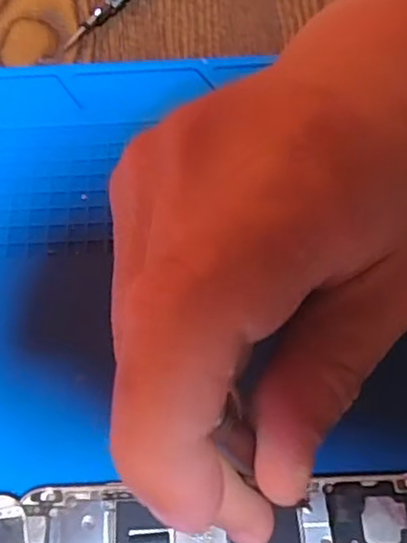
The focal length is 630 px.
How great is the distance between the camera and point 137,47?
0.980ft

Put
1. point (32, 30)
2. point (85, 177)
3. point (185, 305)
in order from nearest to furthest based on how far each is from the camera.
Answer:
point (185, 305) < point (85, 177) < point (32, 30)

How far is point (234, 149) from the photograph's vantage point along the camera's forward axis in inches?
4.76

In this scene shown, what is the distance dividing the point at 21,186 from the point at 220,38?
0.398 feet

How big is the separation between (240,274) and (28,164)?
191mm

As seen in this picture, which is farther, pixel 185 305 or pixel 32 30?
pixel 32 30

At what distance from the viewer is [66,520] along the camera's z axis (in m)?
0.197

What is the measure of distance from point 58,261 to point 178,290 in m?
0.156

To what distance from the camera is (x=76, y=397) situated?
0.221m

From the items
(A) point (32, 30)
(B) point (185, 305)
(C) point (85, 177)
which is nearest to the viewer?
(B) point (185, 305)

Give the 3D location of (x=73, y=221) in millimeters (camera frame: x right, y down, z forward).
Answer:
(-53, -20, 253)

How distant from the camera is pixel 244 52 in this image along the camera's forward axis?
30.0 cm

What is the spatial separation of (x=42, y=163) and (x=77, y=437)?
118 millimetres

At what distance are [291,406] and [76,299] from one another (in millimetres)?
125

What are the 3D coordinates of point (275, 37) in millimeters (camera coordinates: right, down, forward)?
(34, -112, 305)

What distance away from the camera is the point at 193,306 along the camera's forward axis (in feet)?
0.316

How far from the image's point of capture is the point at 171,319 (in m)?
0.096

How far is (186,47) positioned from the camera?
30.0cm

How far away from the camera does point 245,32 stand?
0.306m

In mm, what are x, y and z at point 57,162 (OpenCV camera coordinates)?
(-62, -46, 266)

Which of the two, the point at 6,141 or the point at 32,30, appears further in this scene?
the point at 32,30

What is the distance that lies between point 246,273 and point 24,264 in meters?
0.163

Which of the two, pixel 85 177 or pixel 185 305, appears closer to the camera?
pixel 185 305
